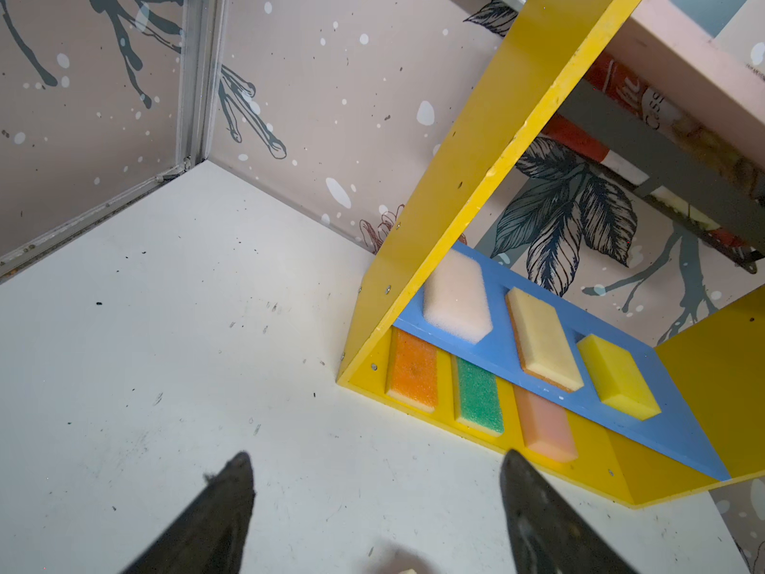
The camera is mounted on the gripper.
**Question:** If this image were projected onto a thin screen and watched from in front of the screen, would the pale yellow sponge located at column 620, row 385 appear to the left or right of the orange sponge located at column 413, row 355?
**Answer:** Right.

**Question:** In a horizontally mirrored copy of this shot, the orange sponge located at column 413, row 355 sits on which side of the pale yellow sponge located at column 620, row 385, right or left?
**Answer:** Right.

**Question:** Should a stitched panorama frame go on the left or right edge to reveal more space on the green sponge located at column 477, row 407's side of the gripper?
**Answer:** Right.

